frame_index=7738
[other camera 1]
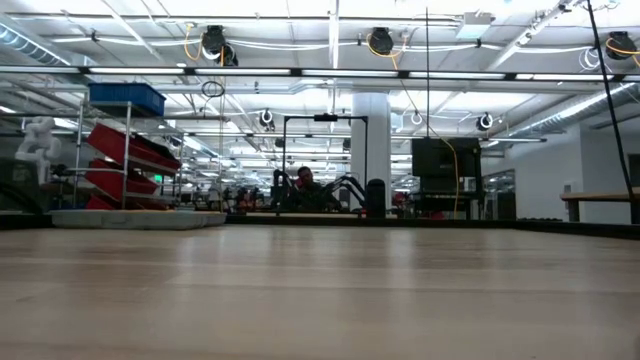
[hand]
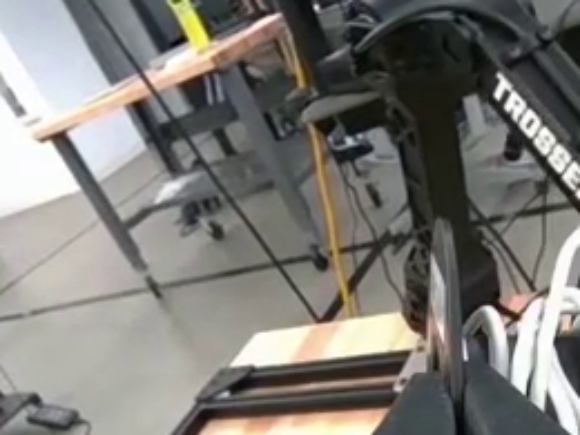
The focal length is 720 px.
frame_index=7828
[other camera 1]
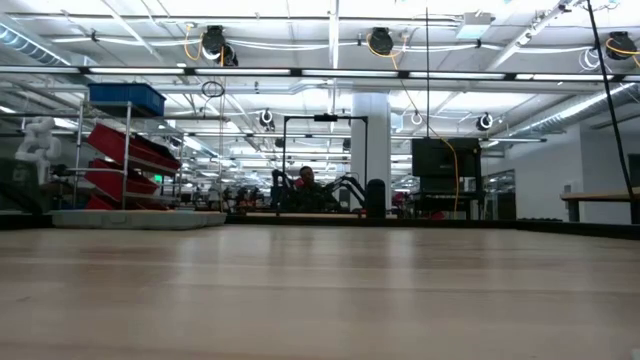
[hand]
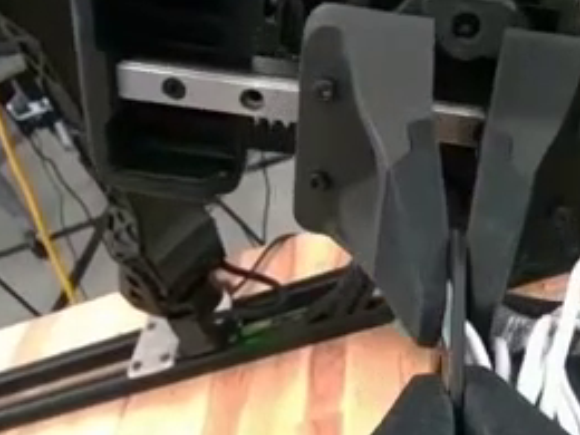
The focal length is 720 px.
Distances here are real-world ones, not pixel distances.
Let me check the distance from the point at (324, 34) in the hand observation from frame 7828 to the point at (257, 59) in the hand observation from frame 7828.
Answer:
distance from the point at (324, 34) in the hand observation from frame 7828 to the point at (257, 59) in the hand observation from frame 7828 is roughly 0.03 m
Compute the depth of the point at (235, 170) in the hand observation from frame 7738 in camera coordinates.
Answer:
In camera coordinates, the point at (235, 170) in the hand observation from frame 7738 has a depth of 3.78 m.
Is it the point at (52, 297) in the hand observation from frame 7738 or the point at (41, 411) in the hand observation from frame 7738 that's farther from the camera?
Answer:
Of the point at (52, 297) in the hand observation from frame 7738 and the point at (41, 411) in the hand observation from frame 7738, the more distant from the viewpoint is the point at (52, 297) in the hand observation from frame 7738.
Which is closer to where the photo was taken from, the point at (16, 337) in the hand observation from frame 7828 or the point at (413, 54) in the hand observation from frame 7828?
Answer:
Between the point at (16, 337) in the hand observation from frame 7828 and the point at (413, 54) in the hand observation from frame 7828, the lens is nearest to the point at (413, 54) in the hand observation from frame 7828.
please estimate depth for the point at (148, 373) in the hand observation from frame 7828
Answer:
The picture puts the point at (148, 373) in the hand observation from frame 7828 at a depth of 0.68 m.
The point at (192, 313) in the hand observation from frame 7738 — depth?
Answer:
The picture puts the point at (192, 313) in the hand observation from frame 7738 at a depth of 3.33 m.
